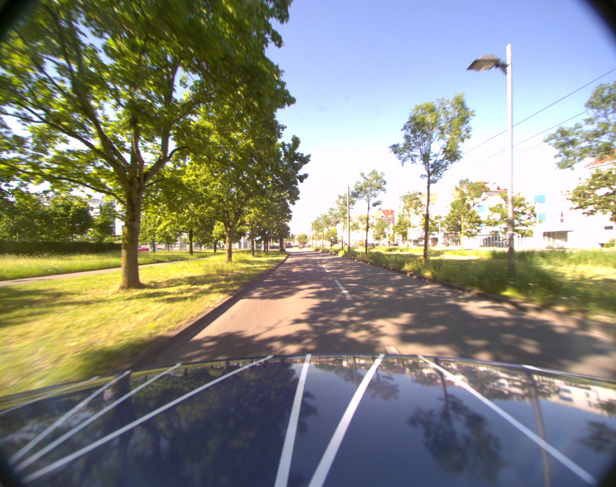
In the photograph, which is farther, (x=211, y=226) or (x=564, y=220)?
(x=564, y=220)

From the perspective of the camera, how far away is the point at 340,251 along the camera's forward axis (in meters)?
29.2

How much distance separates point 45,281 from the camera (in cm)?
1018

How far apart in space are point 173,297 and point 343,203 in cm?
2453

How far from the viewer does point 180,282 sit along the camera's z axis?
369 inches

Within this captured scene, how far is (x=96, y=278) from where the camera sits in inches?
414

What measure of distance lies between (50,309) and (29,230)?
106ft

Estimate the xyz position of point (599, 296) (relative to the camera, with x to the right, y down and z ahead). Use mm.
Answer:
(6738, 1182, 5022)

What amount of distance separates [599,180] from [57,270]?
4580 cm

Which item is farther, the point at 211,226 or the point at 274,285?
the point at 211,226

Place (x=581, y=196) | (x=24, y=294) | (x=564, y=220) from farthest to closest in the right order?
1. (x=564, y=220)
2. (x=581, y=196)
3. (x=24, y=294)

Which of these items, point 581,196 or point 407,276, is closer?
point 407,276

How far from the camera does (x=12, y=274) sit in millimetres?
10426

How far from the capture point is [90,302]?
6480 mm

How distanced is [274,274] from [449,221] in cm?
4357

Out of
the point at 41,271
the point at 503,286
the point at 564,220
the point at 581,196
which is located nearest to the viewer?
the point at 503,286

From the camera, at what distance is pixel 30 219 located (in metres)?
28.8

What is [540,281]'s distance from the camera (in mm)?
4927

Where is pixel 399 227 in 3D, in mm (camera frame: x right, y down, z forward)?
(26060, -5173, 62258)

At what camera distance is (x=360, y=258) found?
19.0 meters

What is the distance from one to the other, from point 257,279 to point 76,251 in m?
38.5

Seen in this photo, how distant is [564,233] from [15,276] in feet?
214

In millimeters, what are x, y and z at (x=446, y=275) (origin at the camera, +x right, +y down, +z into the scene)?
(4862, 1055, 7683)
